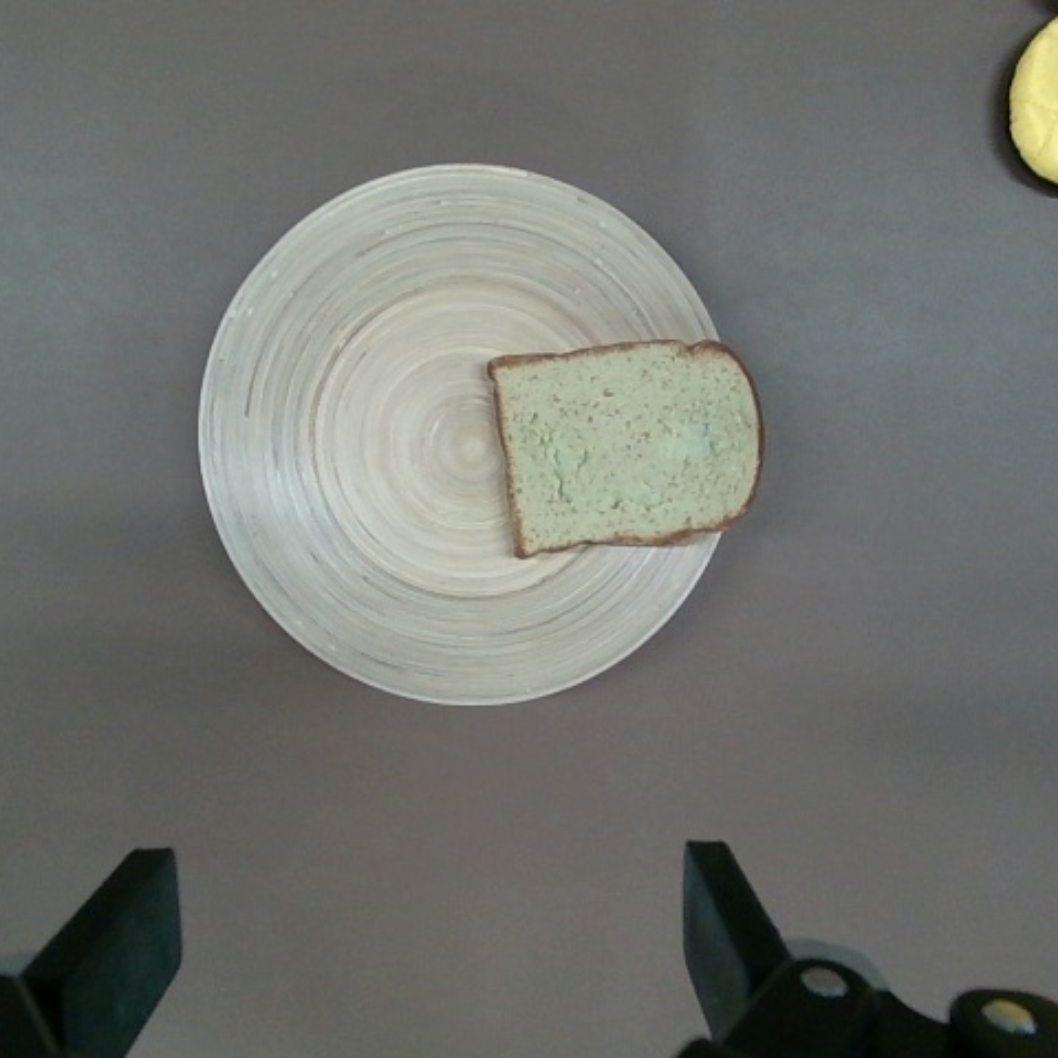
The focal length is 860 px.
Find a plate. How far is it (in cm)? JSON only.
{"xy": [347, 430], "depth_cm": 51.1}
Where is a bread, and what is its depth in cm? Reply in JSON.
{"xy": [631, 441], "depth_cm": 47.2}
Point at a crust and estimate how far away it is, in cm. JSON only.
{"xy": [706, 347], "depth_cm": 45.3}
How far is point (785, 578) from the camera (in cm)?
52.6
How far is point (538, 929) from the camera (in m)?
0.570
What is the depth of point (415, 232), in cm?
48.1
